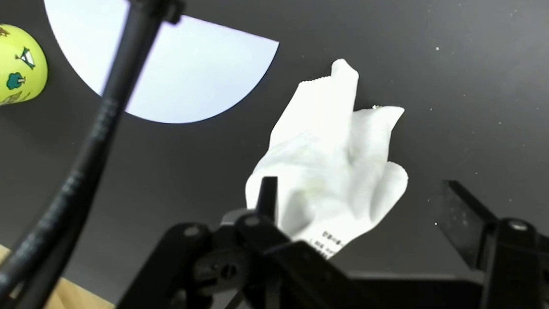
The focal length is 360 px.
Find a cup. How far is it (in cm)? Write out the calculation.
Position in the image: (11, 64)
Opposite edges: (11, 25), (11, 103)
Apparent span = 103 - 25 = 78 px
Real span: about 8.4 cm
Depth = focal length * real span / apparent span = 360 * 8.4 / 78 = 38.8 cm
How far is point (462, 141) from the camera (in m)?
0.384
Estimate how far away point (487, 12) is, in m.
0.346
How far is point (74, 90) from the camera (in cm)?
41.8
